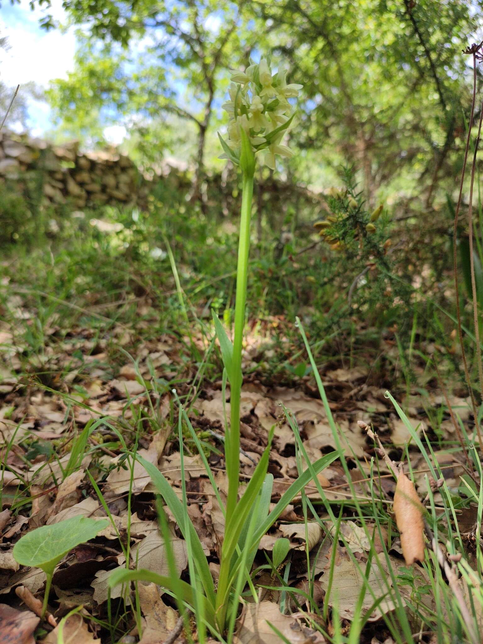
the orchid flower cluster at [258, 115] width, estimated (cm) ... 3.3
the green stem at [235, 394] overall length (cm) ... 20.0
length of the orchid flower cluster at [258, 115] (cm) ... 5.3
dist the broad green leaf at [181, 524] to the orchid flower cluster at [258, 115] (cm) ... 19.6
